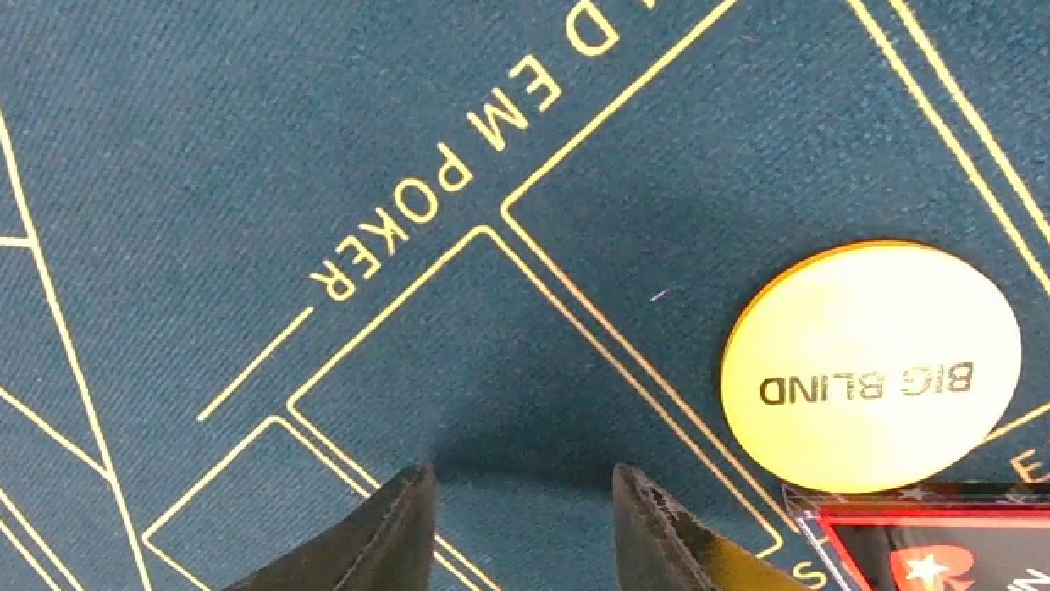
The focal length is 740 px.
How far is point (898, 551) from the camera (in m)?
0.14
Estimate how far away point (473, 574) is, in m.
0.17
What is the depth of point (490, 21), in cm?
11.0
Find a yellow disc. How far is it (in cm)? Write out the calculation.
Location: (874, 344)
Opposite edges: (723, 366), (1020, 366)
Span in pixels = 1020 − 723 = 297 px
Real span ≈ 4.8 cm
Depth = focal length × real span ÷ span in pixels = 740 × 4.8 ÷ 297 = 12.0 cm
